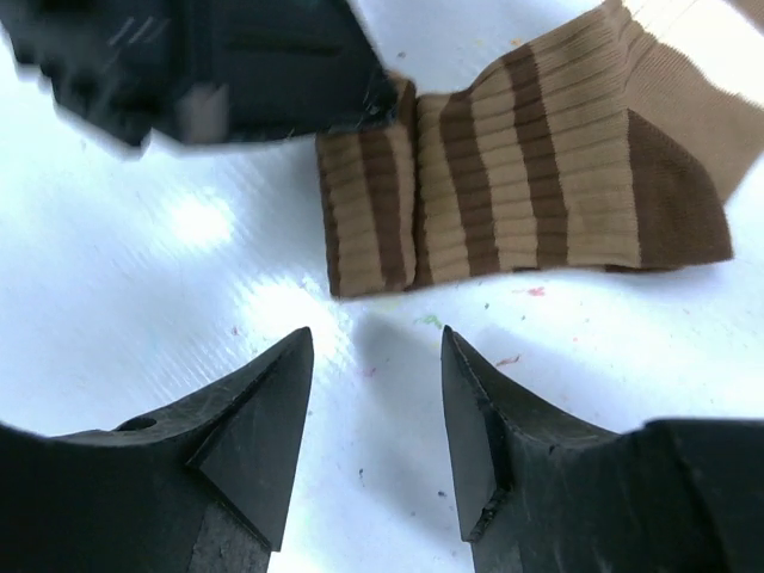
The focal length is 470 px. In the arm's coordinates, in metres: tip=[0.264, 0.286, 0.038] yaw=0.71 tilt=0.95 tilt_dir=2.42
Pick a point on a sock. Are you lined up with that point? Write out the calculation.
Sock: at (513, 179)
Going straight down, the gripper lands at: (393, 337)
Gap right in the image ≈ 0.045 m
Gap up in the image ≈ 0.055 m
Image right, in the arm's axes = (cos(yaw), sin(yaw)) = (cos(0.71), sin(0.71)) = (0.758, 0.652)
Image up, in the arm's axes = (-sin(yaw), cos(yaw)) = (-0.652, 0.758)
Move = gap right * image right + gap up * image up = 0.045 * (0.758, 0.652) + 0.055 * (-0.652, 0.758) = (-0.002, 0.071) m
Goal = tip + move = (0.264, 0.286) + (-0.002, 0.071) = (0.262, 0.357) m
Distance to move = sqrt((-0.002)^2 + 0.071^2) = 0.071 m
Lined up (within 0.02 m)? 0.071 >= 0.02, so no
